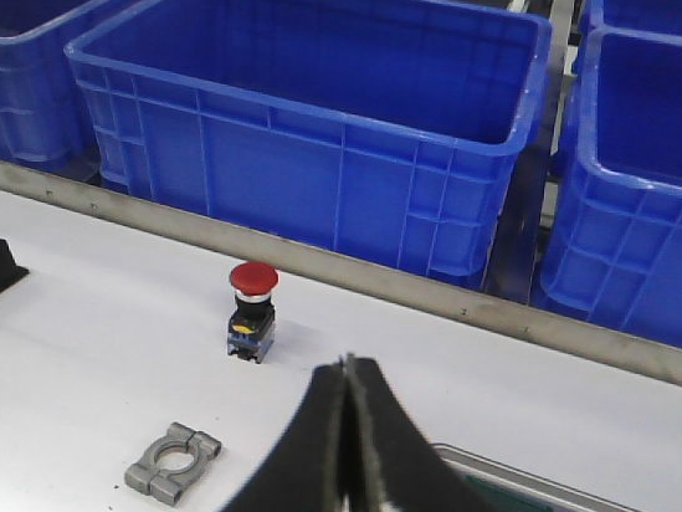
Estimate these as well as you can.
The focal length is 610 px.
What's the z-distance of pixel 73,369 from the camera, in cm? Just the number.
47.8
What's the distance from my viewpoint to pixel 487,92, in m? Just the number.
0.762
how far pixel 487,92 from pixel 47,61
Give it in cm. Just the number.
50.0
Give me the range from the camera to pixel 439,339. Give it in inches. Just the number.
21.9
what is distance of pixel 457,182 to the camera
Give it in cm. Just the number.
50.5
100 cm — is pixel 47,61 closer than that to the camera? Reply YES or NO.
YES
